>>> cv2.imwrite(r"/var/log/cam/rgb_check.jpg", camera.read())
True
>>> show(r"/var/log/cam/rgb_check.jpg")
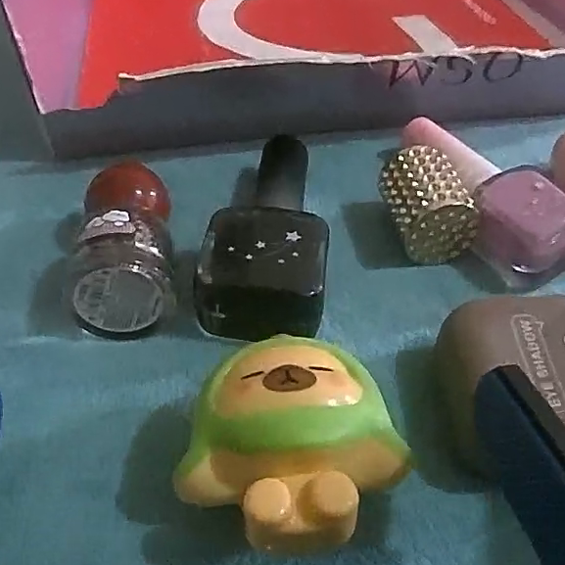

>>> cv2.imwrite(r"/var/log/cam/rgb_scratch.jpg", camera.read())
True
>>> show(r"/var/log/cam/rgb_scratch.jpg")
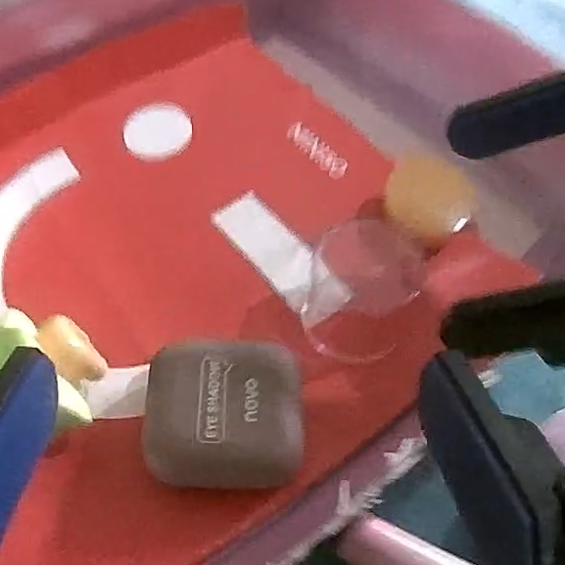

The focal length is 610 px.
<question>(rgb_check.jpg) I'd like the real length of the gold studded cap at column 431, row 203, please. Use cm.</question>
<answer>Around 3.8 cm</answer>
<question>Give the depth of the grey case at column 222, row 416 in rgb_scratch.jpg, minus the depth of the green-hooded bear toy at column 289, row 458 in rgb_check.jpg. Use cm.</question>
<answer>7.0 cm</answer>
